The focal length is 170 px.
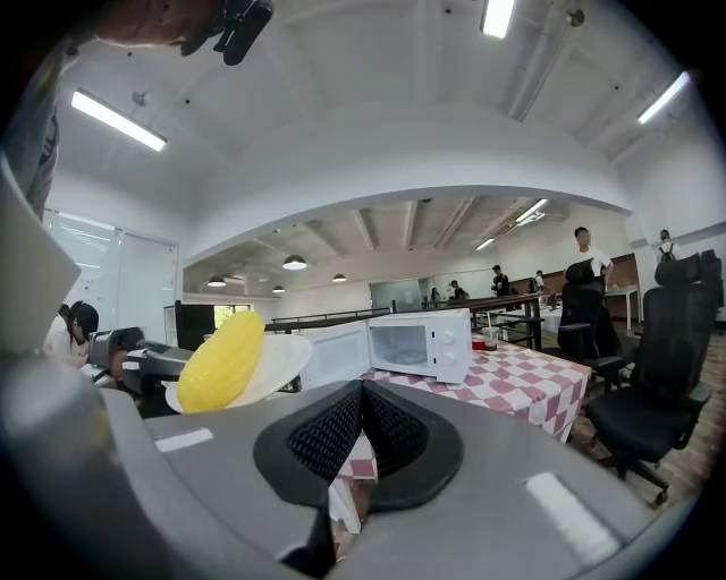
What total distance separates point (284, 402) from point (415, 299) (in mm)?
5275

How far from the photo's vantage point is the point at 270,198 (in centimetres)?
171.5

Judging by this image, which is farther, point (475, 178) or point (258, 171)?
point (258, 171)

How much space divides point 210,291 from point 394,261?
5.814 metres

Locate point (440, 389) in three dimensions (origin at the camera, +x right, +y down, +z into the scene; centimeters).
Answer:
(26.5, 33.1, 52.0)

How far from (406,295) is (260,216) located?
4.336 metres

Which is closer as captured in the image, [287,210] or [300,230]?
[287,210]

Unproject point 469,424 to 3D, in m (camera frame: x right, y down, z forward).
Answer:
(0.043, 0.054, 0.054)

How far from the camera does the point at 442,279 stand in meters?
4.926

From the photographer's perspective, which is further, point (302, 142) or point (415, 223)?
point (415, 223)

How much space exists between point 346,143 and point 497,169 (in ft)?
5.636

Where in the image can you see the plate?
[285,357]

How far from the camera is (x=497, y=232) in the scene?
4.134m

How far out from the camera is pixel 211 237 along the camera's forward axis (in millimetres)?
1873

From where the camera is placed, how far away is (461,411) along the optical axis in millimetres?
63

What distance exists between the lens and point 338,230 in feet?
14.769

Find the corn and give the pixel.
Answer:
(221, 361)

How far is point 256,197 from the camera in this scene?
5.742ft

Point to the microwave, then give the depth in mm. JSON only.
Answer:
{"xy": [420, 343], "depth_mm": 654}

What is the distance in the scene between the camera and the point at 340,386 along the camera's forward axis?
3.72 inches
